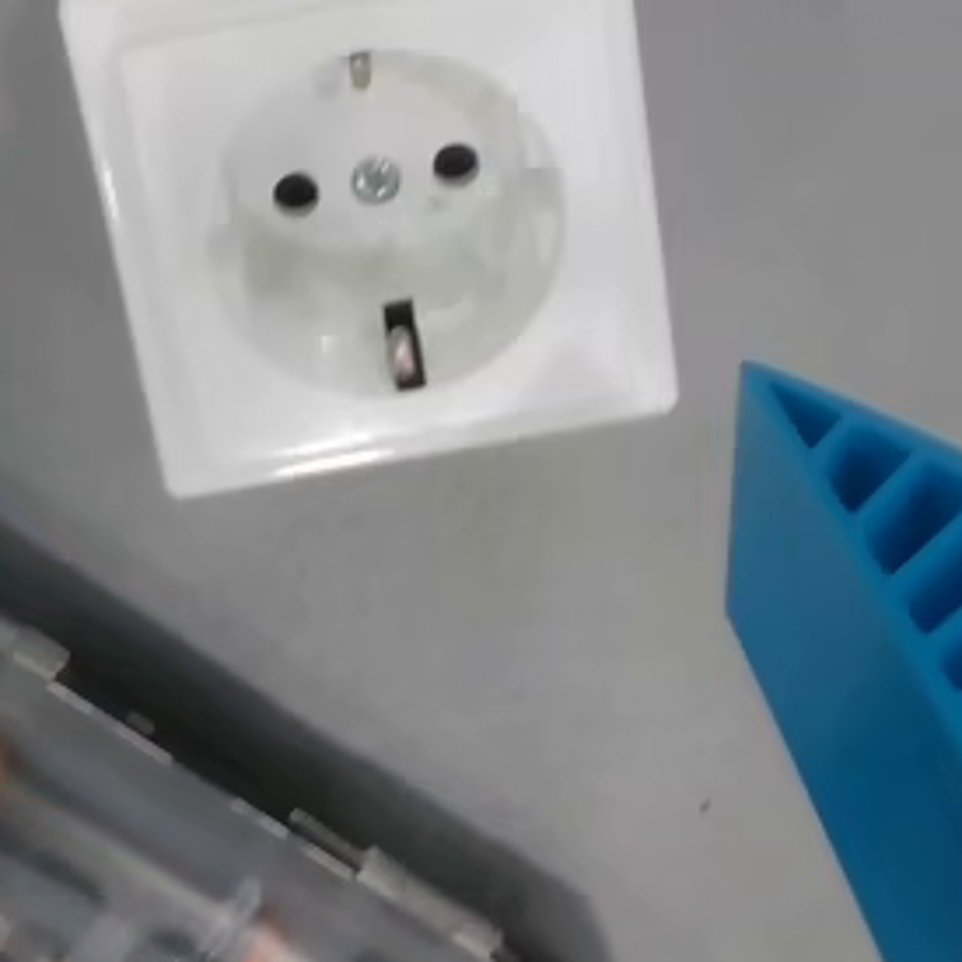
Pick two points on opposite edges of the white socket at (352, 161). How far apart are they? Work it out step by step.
Actual size ~ 5.9 cm
Edges: (106, 206), (640, 109)
Apparent size = sqrt((640 - 106)**2 + (206 - 109)**2) = 543 px
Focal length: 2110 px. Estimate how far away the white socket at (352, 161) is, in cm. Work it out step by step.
Distance = focal length * actual size / apparent size = 2110 * 5.9 / 543 = 22.9 cm
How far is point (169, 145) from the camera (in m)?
0.23
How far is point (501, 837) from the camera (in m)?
0.33
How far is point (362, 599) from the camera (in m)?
0.31
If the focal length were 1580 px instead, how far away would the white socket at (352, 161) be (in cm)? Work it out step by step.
Distance = focal length * actual size / apparent size = 1580 * 5.9 / 543 = 17.2 cm
